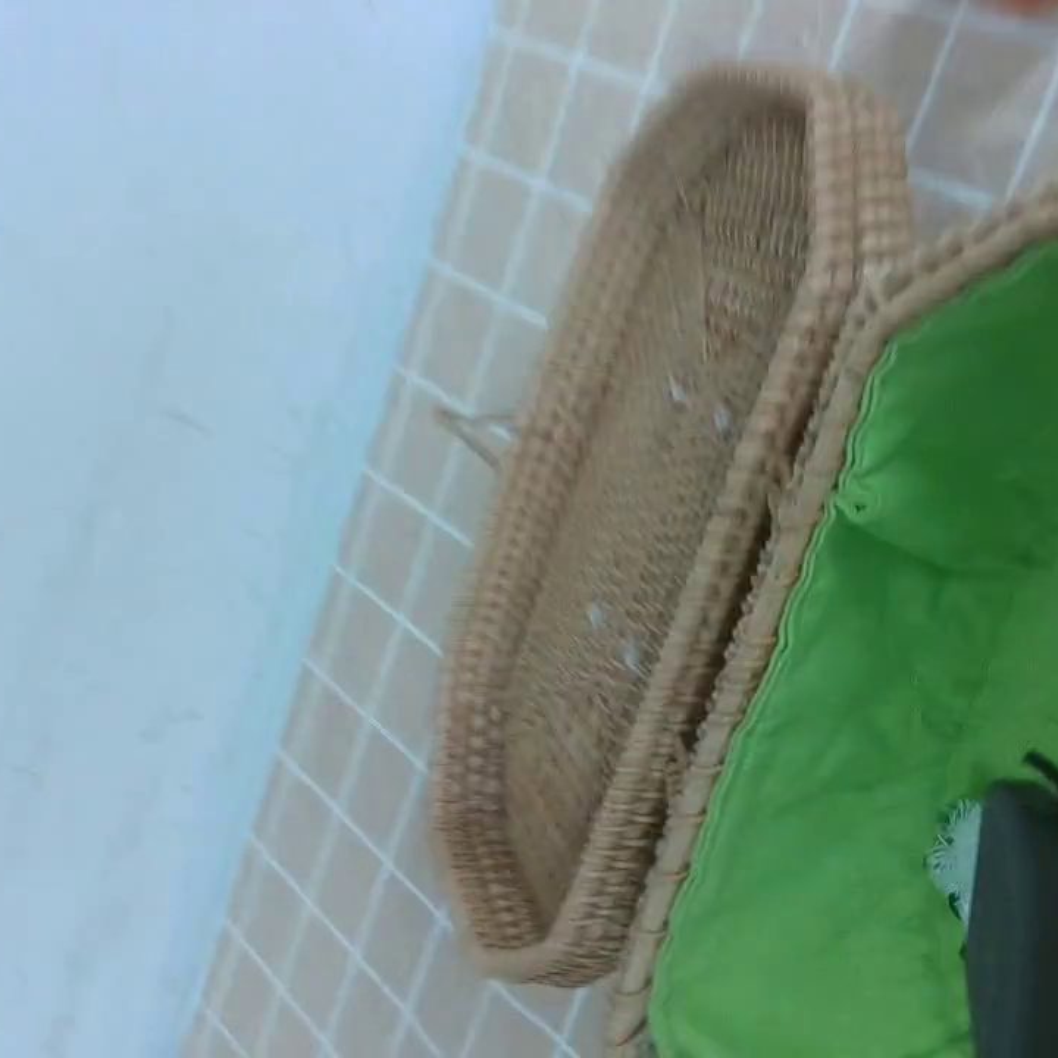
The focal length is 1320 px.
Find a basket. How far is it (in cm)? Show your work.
Position in the image: (754, 196)
Endpoints: (464, 938), (813, 74)
Span in pixels = sqrt((813 - 464)**2 + (938 - 74)**2) = 932 px
Physical span ~ 25.7 cm
Distance = focal length * physical span / span in pixels = 1320 * 25.7 / 932 = 36.4 cm
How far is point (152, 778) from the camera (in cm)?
58.1
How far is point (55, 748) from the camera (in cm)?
53.8
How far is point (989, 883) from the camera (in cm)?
10.8
